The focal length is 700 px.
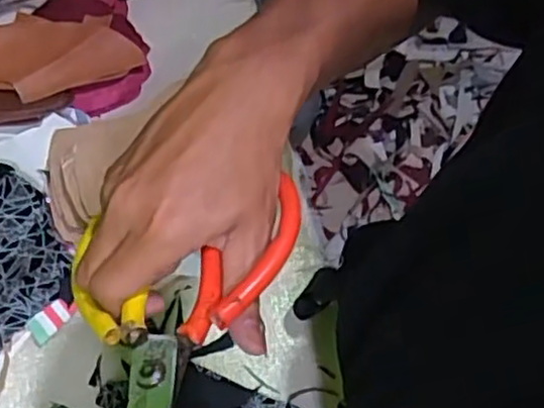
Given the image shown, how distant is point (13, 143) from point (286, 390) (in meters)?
0.319

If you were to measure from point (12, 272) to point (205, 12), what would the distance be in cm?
32.8

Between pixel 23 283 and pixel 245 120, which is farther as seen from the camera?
pixel 23 283

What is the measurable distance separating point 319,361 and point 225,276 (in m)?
0.296

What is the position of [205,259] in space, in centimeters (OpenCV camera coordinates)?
(-3.1, 2.6, 32.7)

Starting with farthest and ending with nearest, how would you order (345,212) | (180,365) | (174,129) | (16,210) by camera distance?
(345,212) > (16,210) > (174,129) > (180,365)

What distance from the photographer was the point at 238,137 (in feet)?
1.068

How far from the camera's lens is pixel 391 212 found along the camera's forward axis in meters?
1.404

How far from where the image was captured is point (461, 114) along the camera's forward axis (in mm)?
1467

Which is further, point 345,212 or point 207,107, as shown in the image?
point 345,212

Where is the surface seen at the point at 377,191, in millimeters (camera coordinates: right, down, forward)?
(211, -23, 1428)

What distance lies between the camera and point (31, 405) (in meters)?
0.562

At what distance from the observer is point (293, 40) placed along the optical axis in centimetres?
34.9

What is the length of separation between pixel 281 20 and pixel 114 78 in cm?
34.7

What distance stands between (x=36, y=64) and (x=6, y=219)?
6.58 inches

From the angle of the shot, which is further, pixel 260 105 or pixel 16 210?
pixel 16 210

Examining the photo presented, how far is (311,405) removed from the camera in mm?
576

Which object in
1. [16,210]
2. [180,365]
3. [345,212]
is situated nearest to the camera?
[180,365]

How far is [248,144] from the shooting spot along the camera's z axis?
1.072ft

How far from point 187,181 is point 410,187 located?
114.9cm

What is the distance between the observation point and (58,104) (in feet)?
2.123

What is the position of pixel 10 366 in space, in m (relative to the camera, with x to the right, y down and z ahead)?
(-0.223, 0.138, 0.576)

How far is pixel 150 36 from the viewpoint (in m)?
0.706
